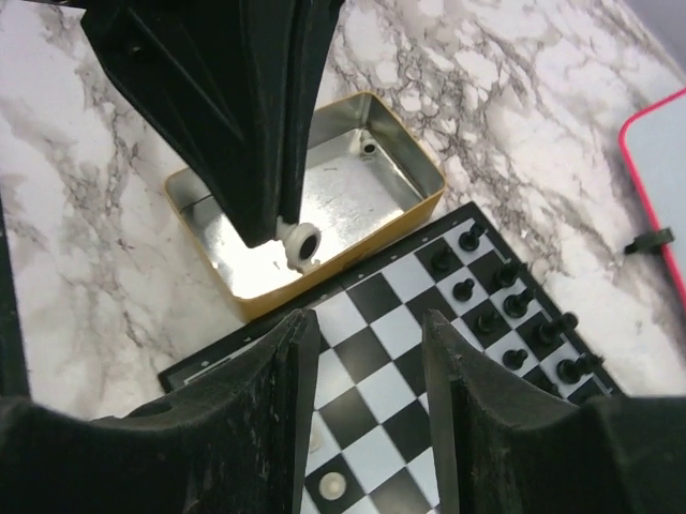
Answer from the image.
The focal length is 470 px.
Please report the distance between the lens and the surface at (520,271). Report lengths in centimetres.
Around 37.2 centimetres.
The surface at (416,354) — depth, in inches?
The camera is 13.3 inches from the surface at (416,354).
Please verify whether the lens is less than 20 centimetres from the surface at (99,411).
no
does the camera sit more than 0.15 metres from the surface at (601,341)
yes
